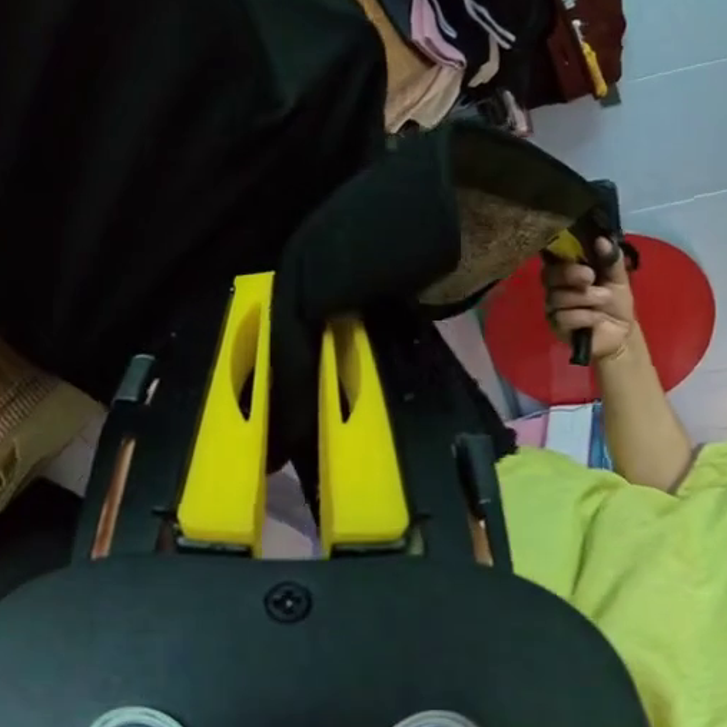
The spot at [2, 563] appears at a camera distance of six inches.
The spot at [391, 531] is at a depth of three inches.
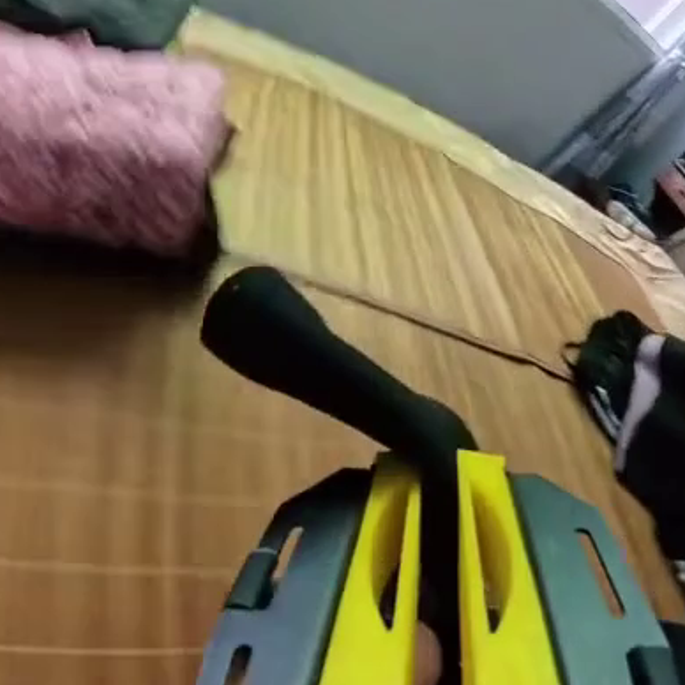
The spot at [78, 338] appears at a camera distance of sixteen inches.
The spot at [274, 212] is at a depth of twenty-six inches.
